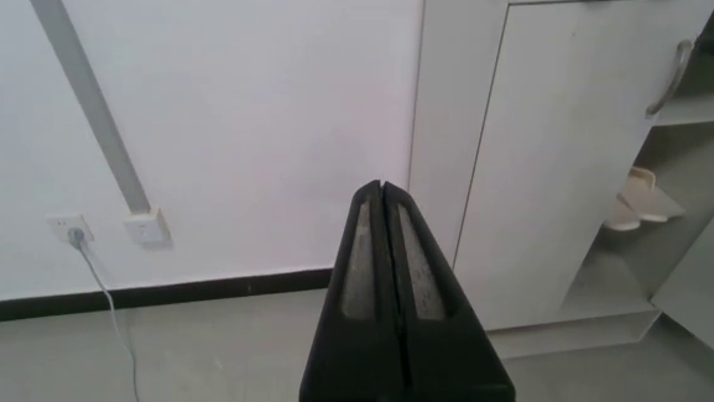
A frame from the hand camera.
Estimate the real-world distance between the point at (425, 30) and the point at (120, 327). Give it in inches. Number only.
42.2
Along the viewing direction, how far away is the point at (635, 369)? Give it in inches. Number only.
40.8
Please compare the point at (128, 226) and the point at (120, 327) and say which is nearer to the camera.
point at (128, 226)
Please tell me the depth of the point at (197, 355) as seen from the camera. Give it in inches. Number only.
40.8
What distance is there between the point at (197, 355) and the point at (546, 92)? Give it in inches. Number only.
39.2
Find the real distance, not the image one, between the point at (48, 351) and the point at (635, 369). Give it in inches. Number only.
60.2
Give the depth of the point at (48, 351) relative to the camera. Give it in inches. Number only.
40.6
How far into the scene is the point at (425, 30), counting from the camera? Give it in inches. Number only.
29.8
